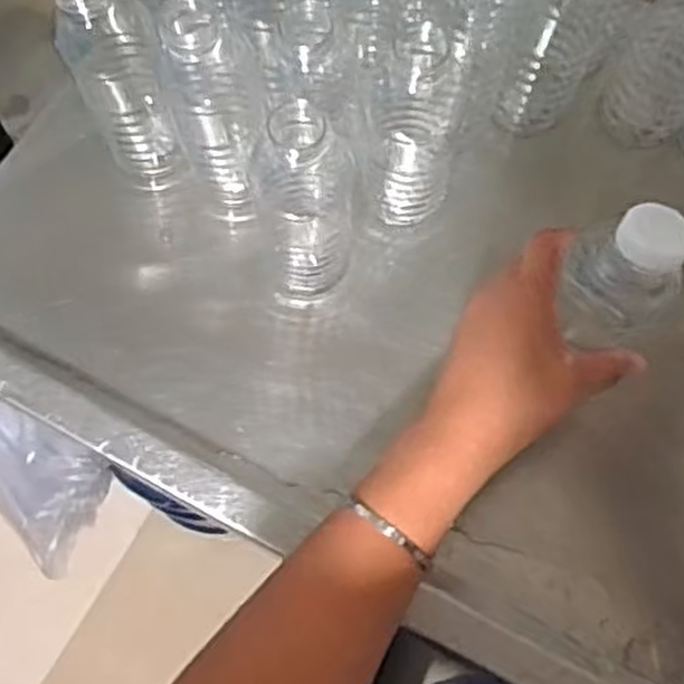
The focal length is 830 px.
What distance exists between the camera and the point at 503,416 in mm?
405

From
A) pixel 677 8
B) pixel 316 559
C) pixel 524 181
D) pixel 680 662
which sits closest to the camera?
pixel 316 559

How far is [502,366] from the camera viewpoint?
0.407 meters

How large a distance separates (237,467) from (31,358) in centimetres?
14.5

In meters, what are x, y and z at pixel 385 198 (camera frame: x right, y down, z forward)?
(0.029, -0.096, 0.544)

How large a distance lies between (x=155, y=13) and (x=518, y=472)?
0.345 m

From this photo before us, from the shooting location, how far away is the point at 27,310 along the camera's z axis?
540 millimetres

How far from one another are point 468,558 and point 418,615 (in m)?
0.043

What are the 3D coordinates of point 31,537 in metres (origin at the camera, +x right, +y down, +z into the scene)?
(-0.357, 0.224, 0.965)

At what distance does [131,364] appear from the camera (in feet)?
1.785

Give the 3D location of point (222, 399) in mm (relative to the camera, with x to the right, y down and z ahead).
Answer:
(-79, 38, 549)

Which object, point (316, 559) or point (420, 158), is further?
point (420, 158)

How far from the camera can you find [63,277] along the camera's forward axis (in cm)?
55.7

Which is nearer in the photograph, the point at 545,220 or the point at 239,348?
the point at 239,348

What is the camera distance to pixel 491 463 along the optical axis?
0.405 meters

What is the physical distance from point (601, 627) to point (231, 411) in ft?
0.832

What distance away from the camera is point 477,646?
46.9cm

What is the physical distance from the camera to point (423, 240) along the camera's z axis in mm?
554

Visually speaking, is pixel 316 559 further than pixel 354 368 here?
No

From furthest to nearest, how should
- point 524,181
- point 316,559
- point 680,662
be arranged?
point 524,181 → point 680,662 → point 316,559

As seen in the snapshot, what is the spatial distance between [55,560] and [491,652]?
26.53 inches

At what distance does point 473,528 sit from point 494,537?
1.3 cm

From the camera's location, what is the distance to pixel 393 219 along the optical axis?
55.0 cm
